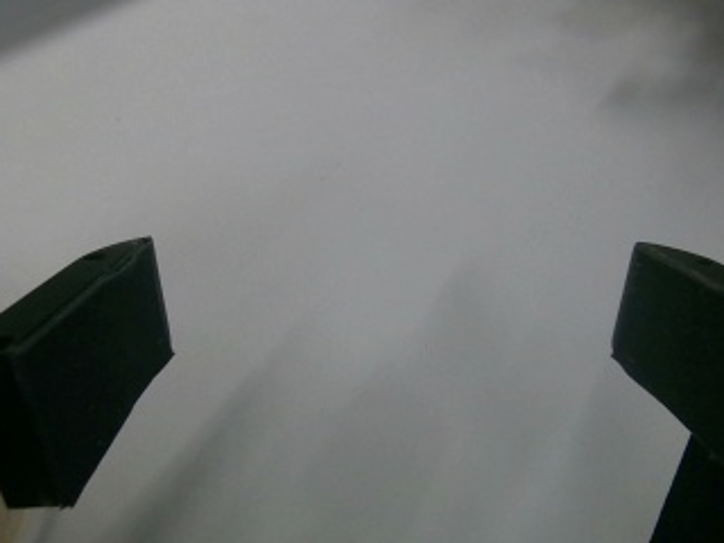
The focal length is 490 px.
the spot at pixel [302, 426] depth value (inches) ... 4.8
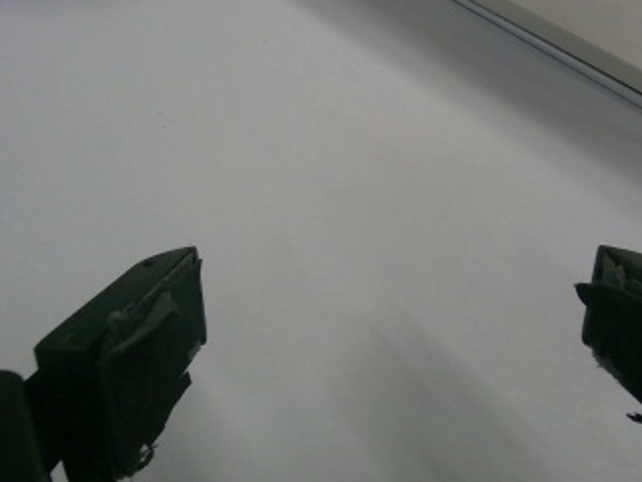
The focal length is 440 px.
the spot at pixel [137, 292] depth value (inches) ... 3.0
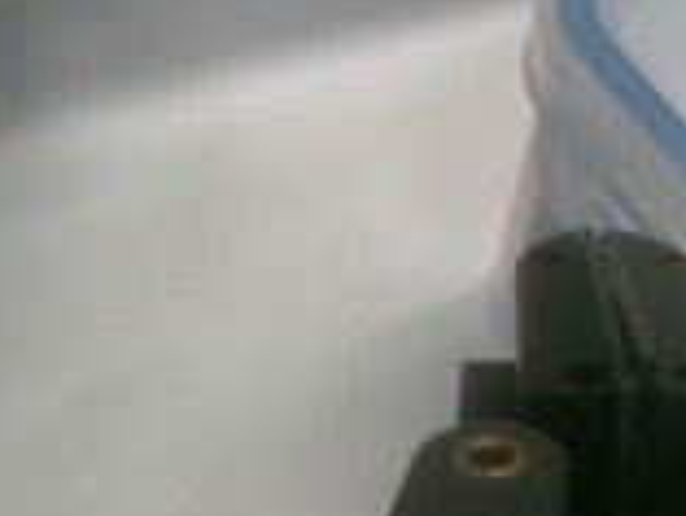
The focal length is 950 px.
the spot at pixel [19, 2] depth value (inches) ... 7.8
